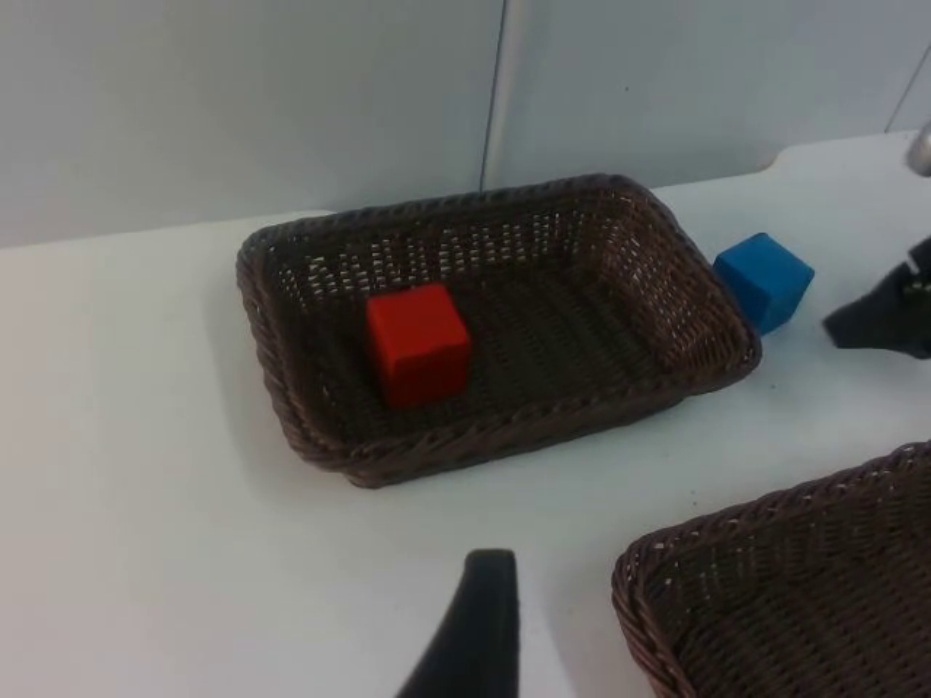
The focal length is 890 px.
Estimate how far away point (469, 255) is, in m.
0.62
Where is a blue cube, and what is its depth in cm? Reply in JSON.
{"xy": [765, 281], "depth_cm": 61.0}
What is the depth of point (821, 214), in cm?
74.7
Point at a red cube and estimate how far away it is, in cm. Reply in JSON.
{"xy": [416, 341], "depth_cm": 51.7}
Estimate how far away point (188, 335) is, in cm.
59.5
